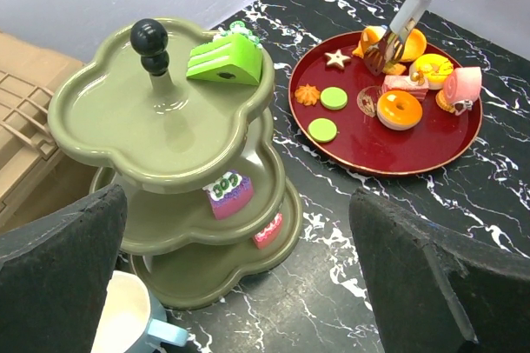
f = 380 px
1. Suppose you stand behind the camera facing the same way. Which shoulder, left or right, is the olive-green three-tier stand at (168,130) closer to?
left
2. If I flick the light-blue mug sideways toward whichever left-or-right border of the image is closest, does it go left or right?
left
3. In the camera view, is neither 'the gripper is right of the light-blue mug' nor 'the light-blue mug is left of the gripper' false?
yes
